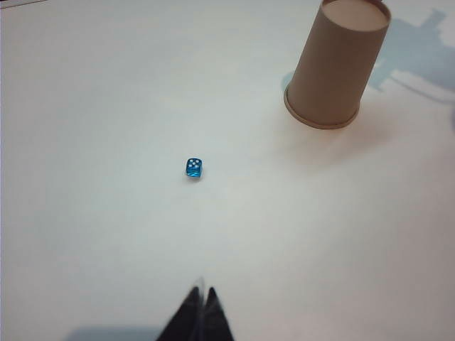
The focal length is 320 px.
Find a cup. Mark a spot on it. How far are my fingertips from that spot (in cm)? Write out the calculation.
Where the fingertips would meet: at (201, 300), depth ≈ 9.5 cm
Cup: at (335, 65), depth ≈ 24.9 cm
Ahead = object depth − fingertip depth = 24.9 − 9.5 = 15.4 cm
Right of the fingertips ≈ 8.8 cm
Down from the fingertips ≈ -11.9 cm
Straight-line distance = √(ahead² + right² + down²) = √(15.4² + 8.8² + (-11.9)²) = 21.4 cm
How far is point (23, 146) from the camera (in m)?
0.27
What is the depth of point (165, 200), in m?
0.25
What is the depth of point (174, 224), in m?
0.24
